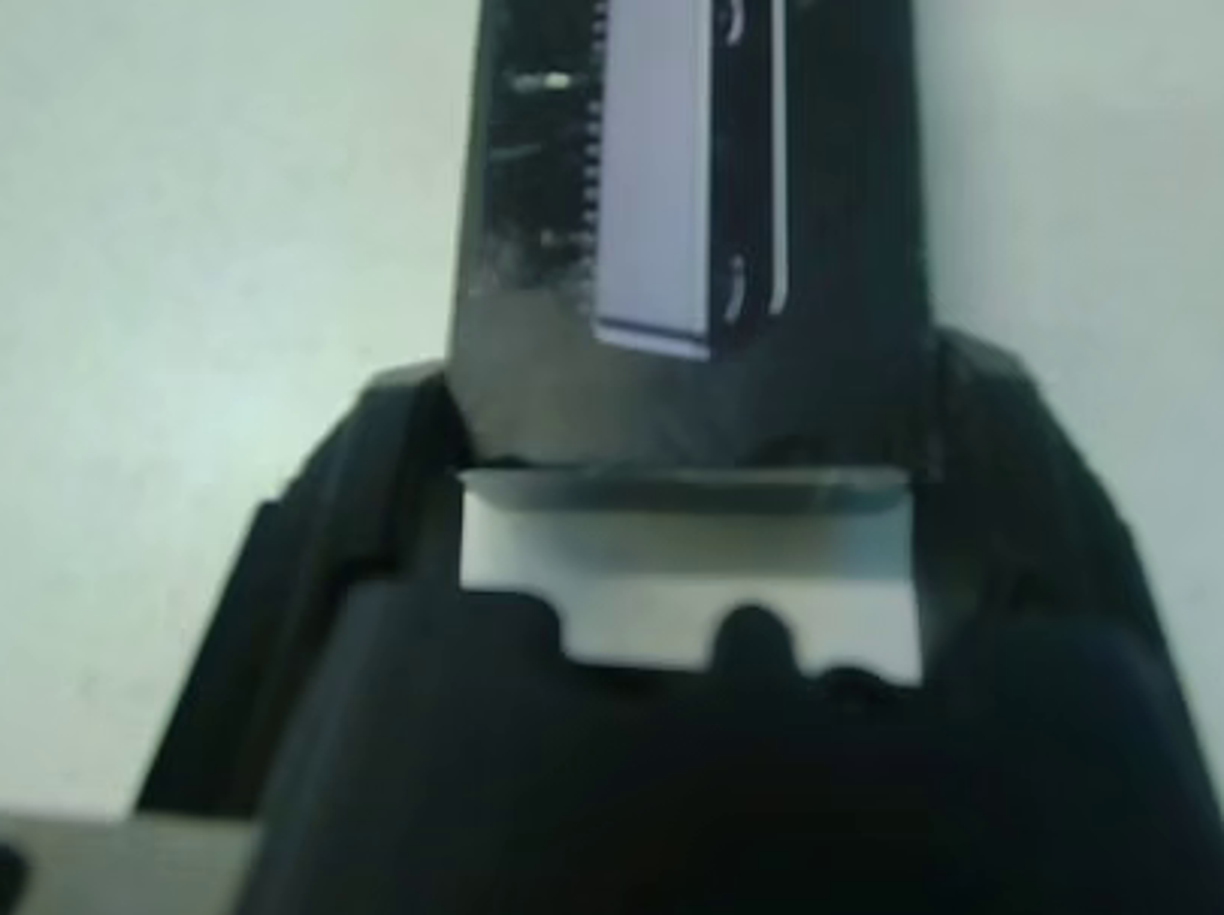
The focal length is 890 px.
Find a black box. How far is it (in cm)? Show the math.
Location: (696, 285)
Edges: (476, 93), (914, 93)
Span in the image = 914 - 476 = 438 px
Physical span: about 5.5 cm
Distance from the camera = focal length * physical span / span in the image = 890 * 5.5 / 438 = 11.2 cm
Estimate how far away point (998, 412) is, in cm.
9.0
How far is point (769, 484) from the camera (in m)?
0.10
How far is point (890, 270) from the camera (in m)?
0.10
